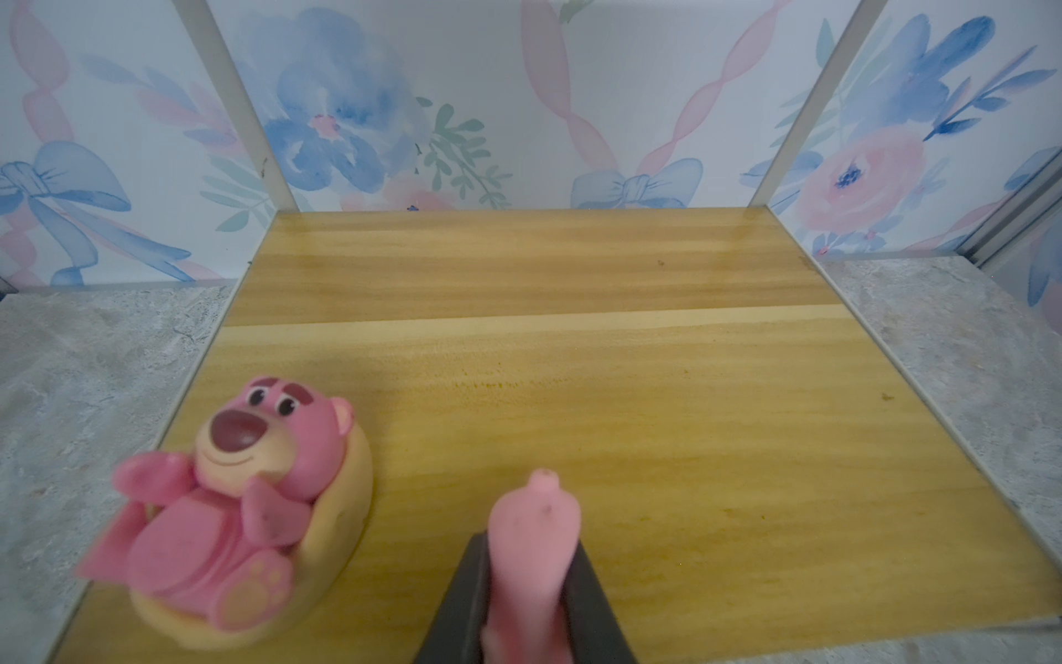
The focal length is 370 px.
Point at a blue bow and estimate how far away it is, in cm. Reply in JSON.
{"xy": [603, 190], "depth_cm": 40.2}
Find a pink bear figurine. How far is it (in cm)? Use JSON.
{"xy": [204, 559], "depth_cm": 8.1}
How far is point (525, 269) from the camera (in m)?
0.186
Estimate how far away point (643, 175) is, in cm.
39.5
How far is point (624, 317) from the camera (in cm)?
17.1
